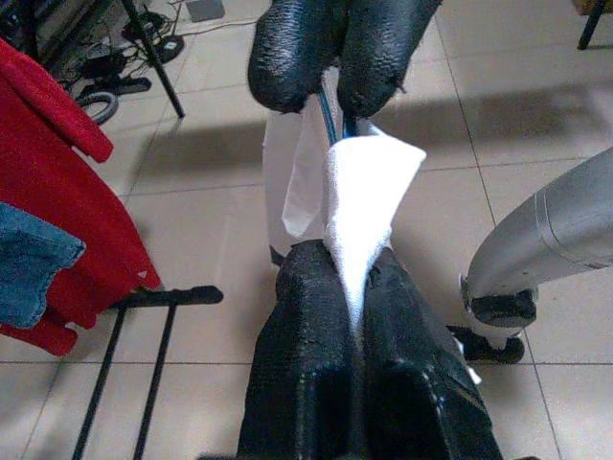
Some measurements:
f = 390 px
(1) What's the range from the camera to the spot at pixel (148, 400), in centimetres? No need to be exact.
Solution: 89 centimetres.
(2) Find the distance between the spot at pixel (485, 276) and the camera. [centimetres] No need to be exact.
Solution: Looks like 55 centimetres.
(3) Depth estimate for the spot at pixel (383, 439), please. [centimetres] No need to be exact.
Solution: 6 centimetres from the camera.
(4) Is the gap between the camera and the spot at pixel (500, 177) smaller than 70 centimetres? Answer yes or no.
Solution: No
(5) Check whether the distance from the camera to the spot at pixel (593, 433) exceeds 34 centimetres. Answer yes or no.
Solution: Yes
